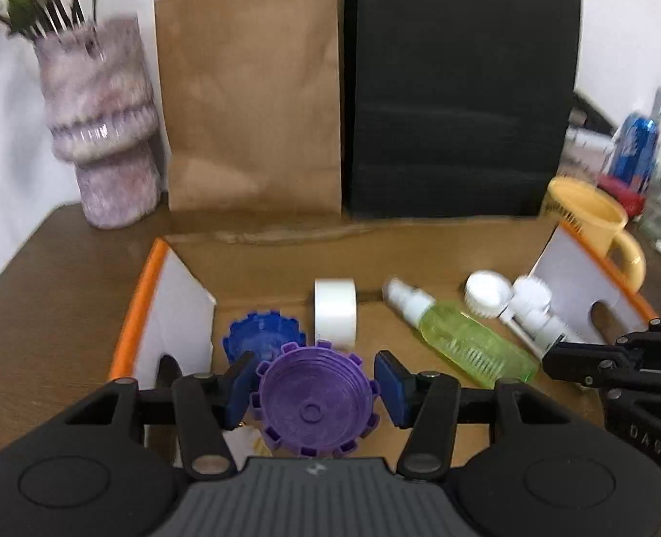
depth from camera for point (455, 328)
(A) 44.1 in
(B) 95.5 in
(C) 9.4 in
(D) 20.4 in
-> (C)
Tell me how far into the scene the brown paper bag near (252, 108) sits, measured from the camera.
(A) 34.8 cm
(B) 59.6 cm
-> (A)
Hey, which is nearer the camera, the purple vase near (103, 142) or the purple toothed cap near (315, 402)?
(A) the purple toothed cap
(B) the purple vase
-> (A)
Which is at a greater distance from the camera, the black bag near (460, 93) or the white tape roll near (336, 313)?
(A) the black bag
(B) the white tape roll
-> (A)
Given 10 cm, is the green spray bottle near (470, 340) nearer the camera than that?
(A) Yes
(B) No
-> (B)
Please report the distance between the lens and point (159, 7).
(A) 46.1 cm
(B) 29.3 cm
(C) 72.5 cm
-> (B)
